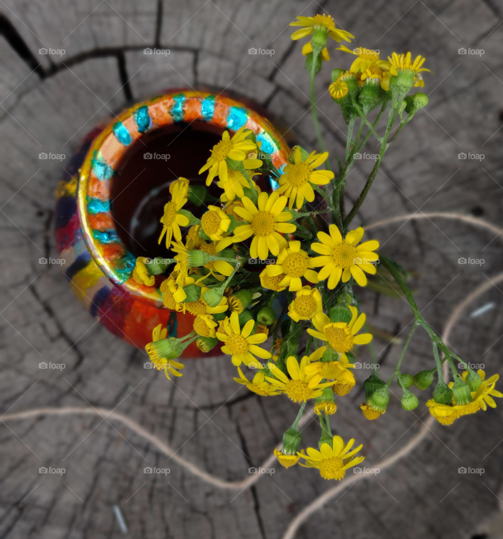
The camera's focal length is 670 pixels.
Any idea how wide the yellow daisy-like flower located at (264,224) is (cm)? Digits only.
2.1
For this image, determine the depth of the pot rim located at (119,146). Measure in cm. Digits only.
26.2
From this photo, how wide is the pot rim located at (119,146) (cm)? Digits only.
7.6
Who's farther from the camera here, the dark opening of pot located at (156,181) or the yellow daisy-like flower located at (264,224)?
dark opening of pot
Length of the straight line joining the pot rim located at (119,146) and the yellow daisy-like flower located at (264,224) (cm)? Digits only.
8.0
